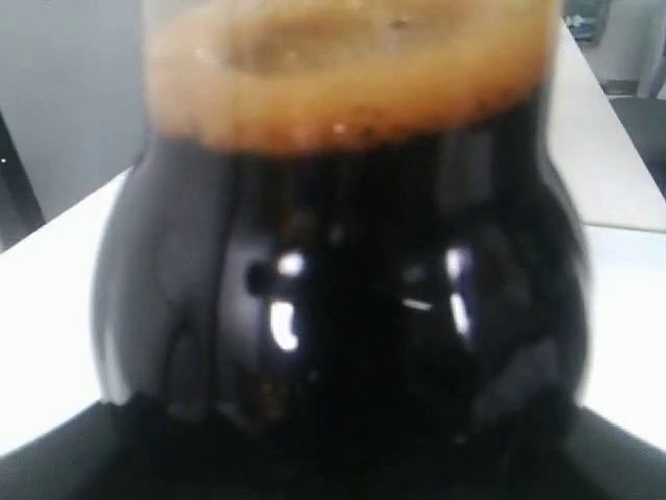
**Quick one: depth of the spot at (624, 42) (inches)?**
101.0

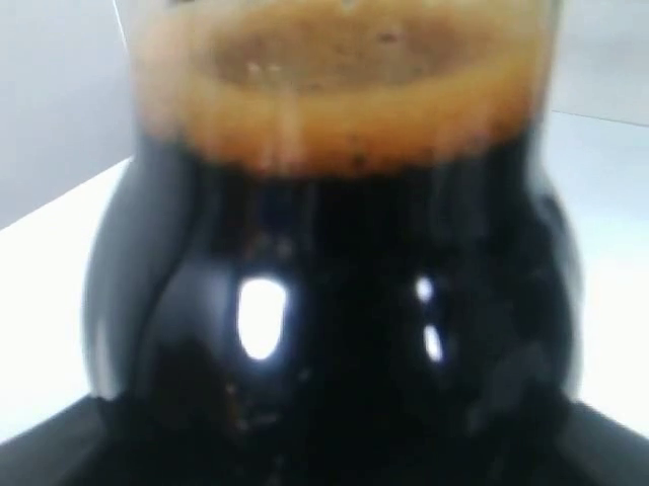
**Quick one: depth of the spot at (586, 185) (inches)?**
18.7

